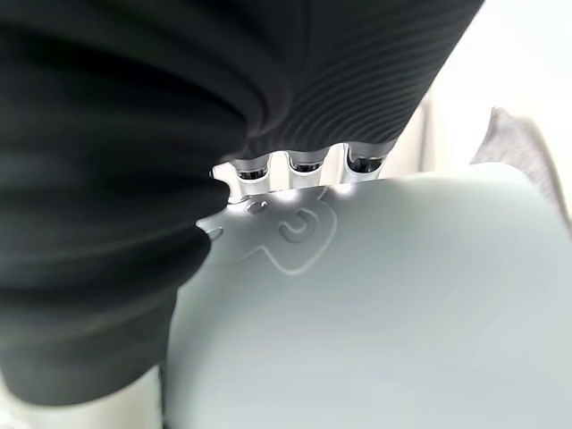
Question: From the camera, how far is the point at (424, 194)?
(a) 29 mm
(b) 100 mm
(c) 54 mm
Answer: b

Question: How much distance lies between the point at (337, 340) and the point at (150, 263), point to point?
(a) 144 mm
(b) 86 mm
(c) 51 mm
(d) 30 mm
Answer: c

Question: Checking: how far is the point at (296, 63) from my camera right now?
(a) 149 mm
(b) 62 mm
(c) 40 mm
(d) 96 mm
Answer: b

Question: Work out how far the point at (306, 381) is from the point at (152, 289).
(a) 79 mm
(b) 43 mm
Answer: b

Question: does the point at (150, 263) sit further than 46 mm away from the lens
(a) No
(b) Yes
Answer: b

